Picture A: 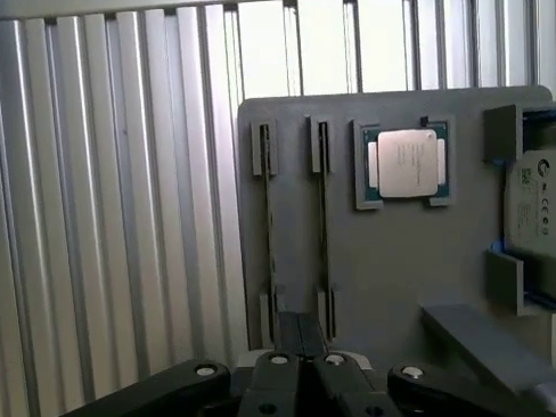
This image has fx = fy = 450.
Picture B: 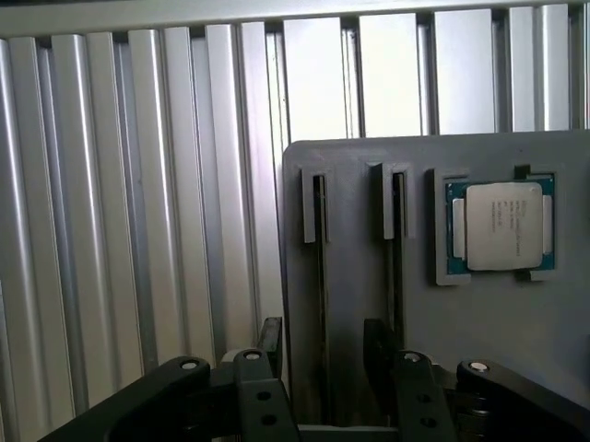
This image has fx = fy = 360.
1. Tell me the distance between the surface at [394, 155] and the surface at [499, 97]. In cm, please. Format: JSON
{"value_cm": 6.8}
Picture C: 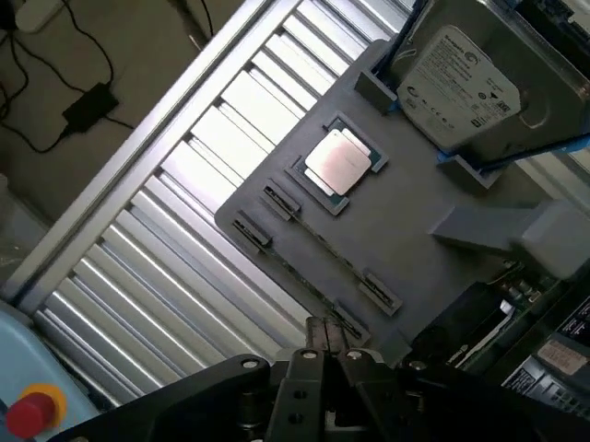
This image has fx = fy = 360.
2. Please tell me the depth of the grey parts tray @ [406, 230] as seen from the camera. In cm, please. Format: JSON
{"value_cm": 30.0}
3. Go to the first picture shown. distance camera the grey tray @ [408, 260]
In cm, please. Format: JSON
{"value_cm": 30.4}
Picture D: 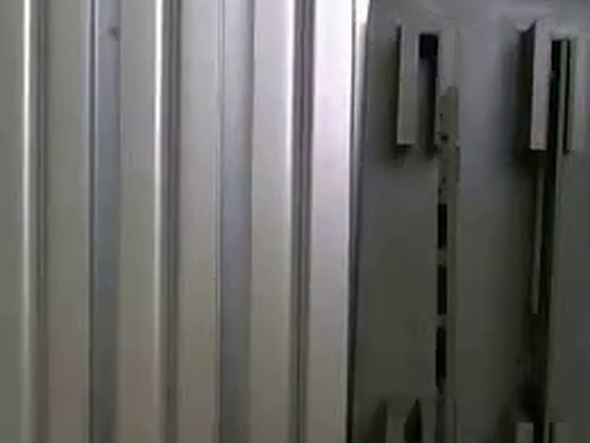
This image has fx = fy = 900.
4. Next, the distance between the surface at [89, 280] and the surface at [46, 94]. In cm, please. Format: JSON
{"value_cm": 5.8}
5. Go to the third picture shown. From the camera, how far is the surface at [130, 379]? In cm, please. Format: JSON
{"value_cm": 32.1}
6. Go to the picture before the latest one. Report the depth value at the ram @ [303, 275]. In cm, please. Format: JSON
{"value_cm": 30.5}
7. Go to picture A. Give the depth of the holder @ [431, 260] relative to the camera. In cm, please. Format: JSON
{"value_cm": 30.5}
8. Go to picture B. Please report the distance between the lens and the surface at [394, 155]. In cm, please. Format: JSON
{"value_cm": 18.5}
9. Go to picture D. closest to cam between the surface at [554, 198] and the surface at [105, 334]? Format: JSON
{"value": "surface at [554, 198]"}
